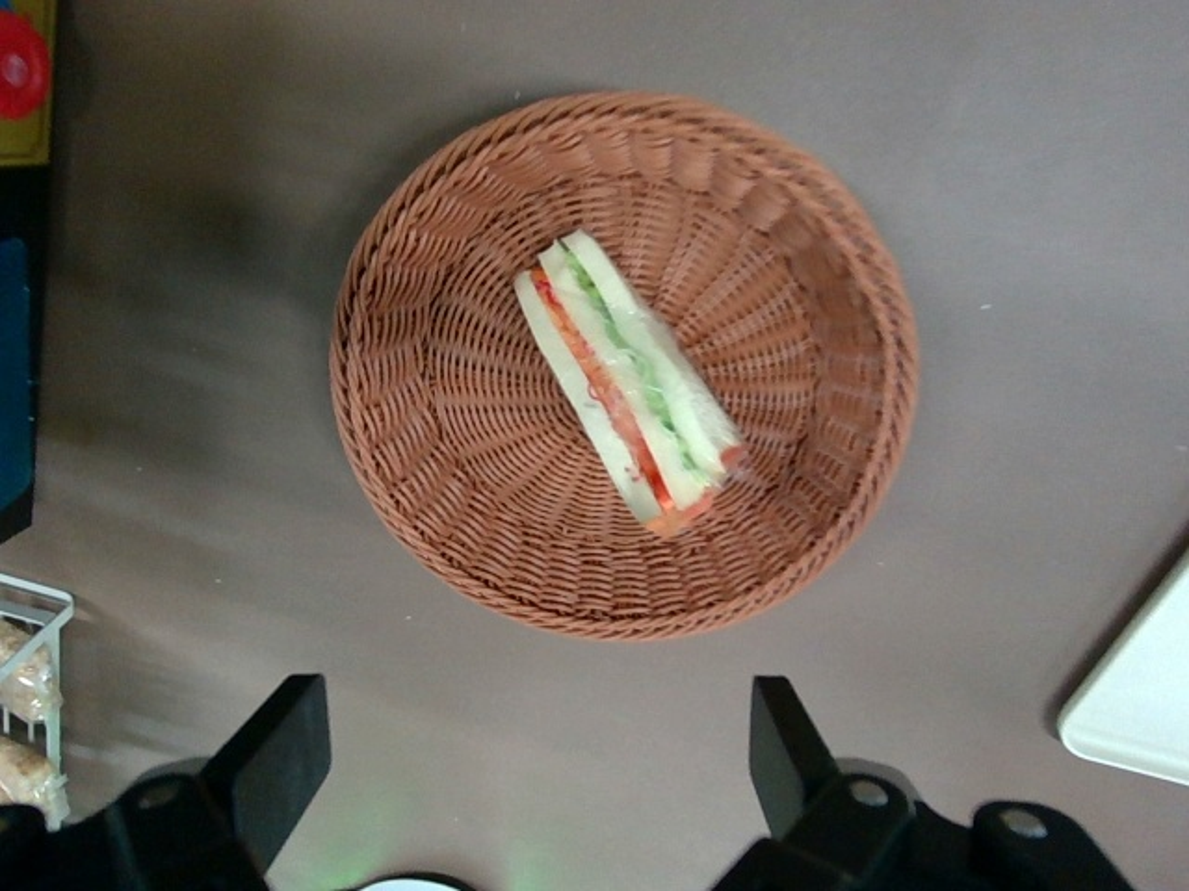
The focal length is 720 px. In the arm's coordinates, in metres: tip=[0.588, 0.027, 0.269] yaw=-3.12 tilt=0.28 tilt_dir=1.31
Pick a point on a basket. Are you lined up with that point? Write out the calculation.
Basket: at (770, 273)
Going straight down, the gripper lands at: (599, 409)
Offset right in the picture: about 0.083 m
Offset up in the picture: about 0.045 m
Picture right, in the arm's axes = (cos(yaw), sin(yaw)) = (cos(-3.12), sin(-3.12)) = (-1.000, -0.022)
Picture up, in the arm's axes = (-sin(yaw), cos(yaw)) = (0.022, -1.000)
Move = offset right * picture right + offset up * picture up = 0.083 * (-1.000, -0.022) + 0.045 * (0.022, -1.000) = (-0.082, -0.047) m
Target = tip + move = (0.588, 0.027) + (-0.082, -0.047) = (0.506, -0.020) m
Length of the move = sqrt((-0.082)^2 + (-0.047)^2) = 0.095 m
Lined up (within 0.02 m)? 0.095 >= 0.02, so no
